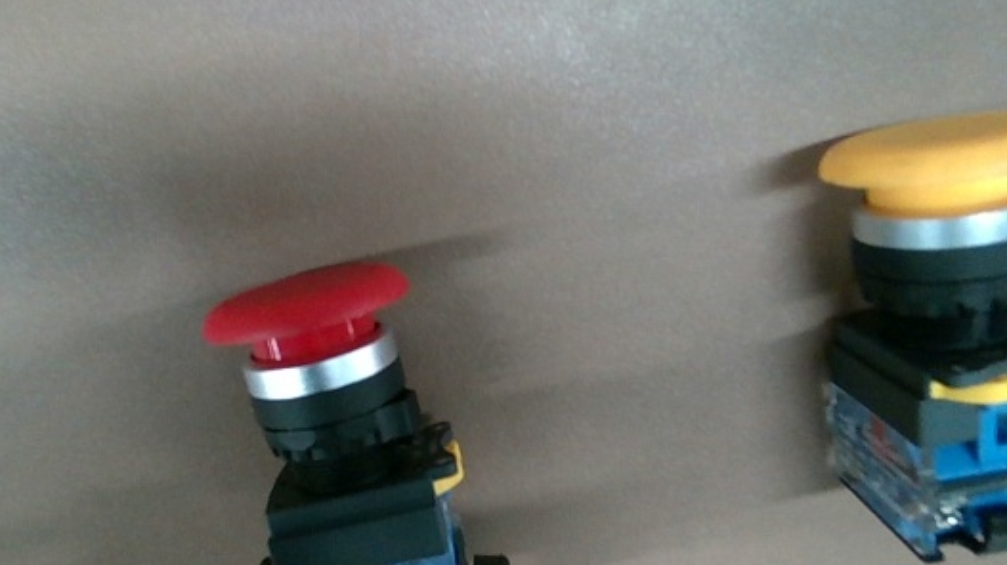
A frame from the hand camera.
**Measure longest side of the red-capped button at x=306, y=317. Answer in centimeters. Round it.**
3 centimeters.

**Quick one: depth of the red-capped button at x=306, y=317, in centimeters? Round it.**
13 centimeters.

